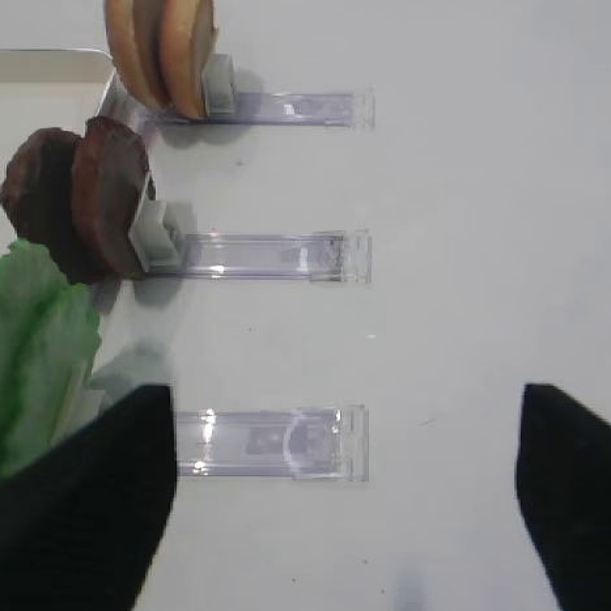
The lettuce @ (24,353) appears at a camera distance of 10 inches.
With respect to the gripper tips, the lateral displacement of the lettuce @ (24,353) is 5 inches to the left.
